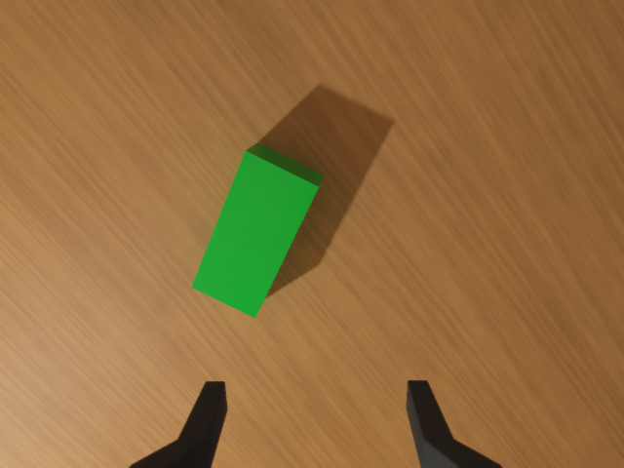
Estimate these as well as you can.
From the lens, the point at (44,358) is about 345 mm away.
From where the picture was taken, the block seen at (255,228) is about 252 mm away.
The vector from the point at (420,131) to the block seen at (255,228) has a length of 102 mm.
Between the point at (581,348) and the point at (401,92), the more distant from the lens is the point at (581,348).
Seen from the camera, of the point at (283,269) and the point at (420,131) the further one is the point at (283,269).
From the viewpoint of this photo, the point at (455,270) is 267 mm away.
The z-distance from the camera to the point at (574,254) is 253 mm.
